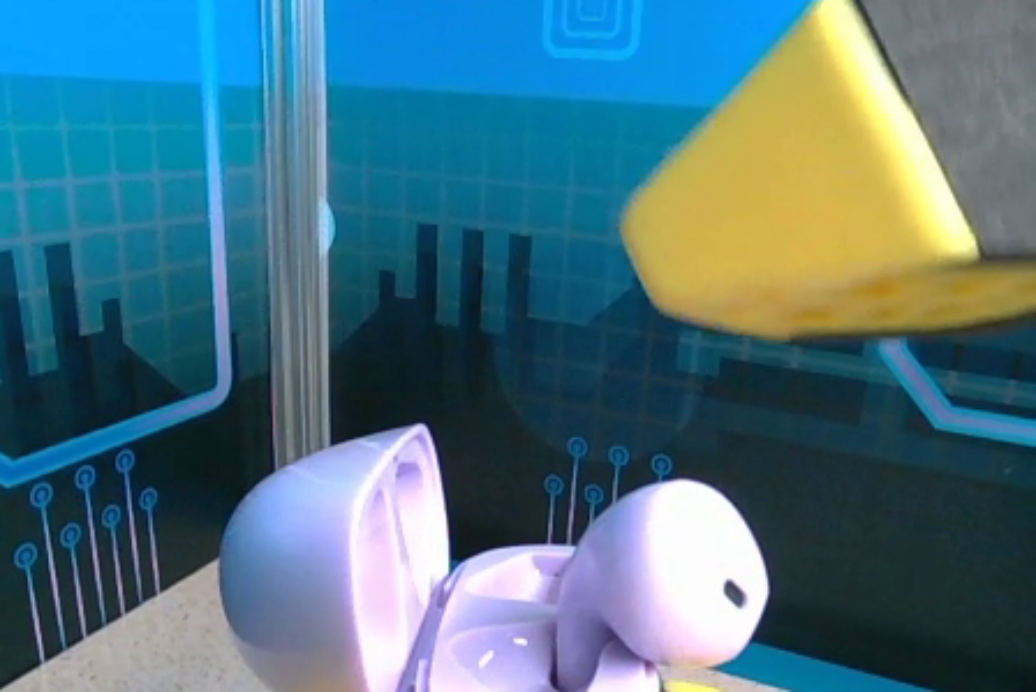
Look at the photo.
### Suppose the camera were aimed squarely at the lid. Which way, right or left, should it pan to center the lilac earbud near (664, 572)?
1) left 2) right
2)

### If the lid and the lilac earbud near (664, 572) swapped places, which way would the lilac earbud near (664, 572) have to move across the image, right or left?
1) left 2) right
1)

